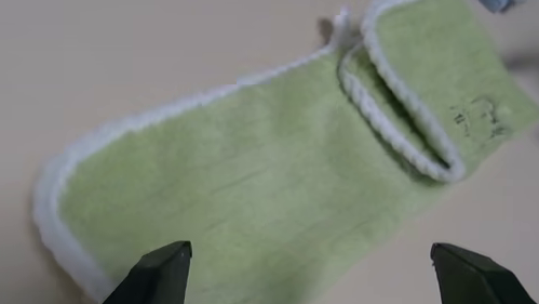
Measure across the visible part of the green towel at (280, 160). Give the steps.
Physical size ≈ 12.2 cm
Edges: (229, 86), (351, 264)
Size in pixels = sqrt((351 - 229)^2 + (264 - 86)^2) = 216 px
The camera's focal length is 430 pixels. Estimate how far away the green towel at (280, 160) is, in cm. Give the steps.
Depth = focal length * physical size / size in pixels = 430 * 12.2 / 216 = 24.3 cm
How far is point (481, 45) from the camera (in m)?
0.31
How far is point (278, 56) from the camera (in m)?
0.28
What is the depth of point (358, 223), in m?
0.24
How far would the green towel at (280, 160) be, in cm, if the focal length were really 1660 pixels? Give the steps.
Depth = focal length * physical size / size in pixels = 1660 * 12.2 / 216 = 93.8 cm
